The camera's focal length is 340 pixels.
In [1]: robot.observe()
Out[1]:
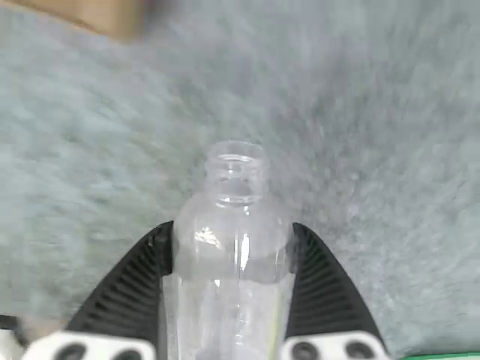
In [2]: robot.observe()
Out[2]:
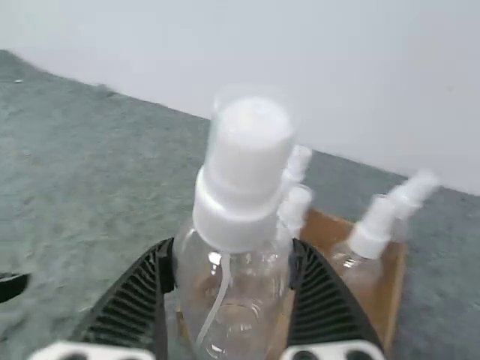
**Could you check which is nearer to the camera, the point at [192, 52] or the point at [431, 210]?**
the point at [431, 210]

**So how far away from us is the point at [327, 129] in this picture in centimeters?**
around 57.7 centimetres

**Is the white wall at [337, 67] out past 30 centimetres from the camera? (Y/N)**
Y

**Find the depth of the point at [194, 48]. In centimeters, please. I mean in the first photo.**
around 18.6 centimetres

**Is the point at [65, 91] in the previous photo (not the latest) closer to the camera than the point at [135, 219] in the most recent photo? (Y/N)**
Y

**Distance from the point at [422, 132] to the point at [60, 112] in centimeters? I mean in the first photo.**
around 21.5 centimetres

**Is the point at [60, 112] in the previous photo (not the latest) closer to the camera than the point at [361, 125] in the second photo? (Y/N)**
Y

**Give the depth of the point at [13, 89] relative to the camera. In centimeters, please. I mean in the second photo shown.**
around 60.6 centimetres

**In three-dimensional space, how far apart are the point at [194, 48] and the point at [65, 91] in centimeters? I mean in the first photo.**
around 7.5 centimetres

